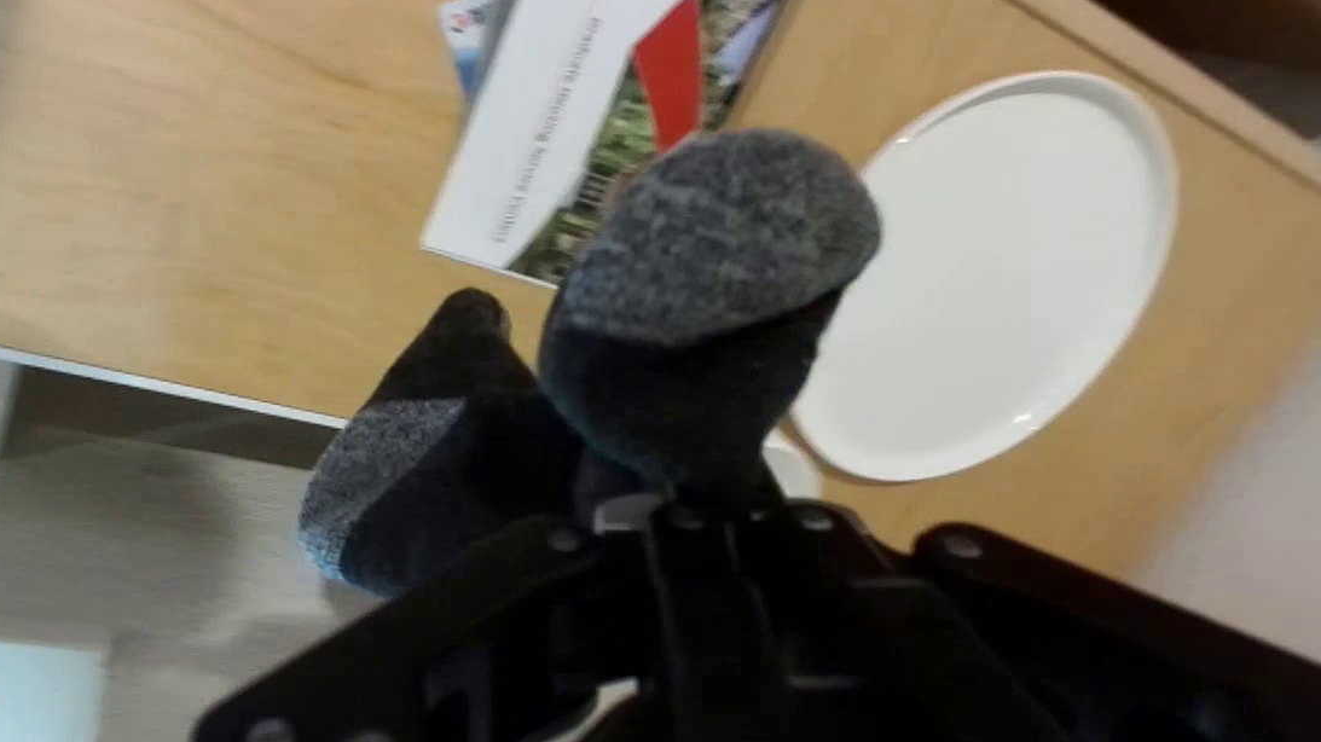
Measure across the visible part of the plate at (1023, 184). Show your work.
Real size ≈ 26.4 cm
Edge pixels: (936, 475), (1058, 71)
Size in the image = √((1058 - 936)² + (475 - 71)²) = 422 px
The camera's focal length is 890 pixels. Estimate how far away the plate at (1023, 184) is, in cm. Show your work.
Distance = focal length × real size / size in the image = 890 × 26.4 / 422 = 55.7 cm
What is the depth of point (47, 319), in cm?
44.4
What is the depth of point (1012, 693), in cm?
8.6
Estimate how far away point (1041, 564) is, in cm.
11.6
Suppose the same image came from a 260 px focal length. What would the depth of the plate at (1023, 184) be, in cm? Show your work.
Distance = focal length × real size / size in the image = 260 × 26.4 / 422 = 16.3 cm
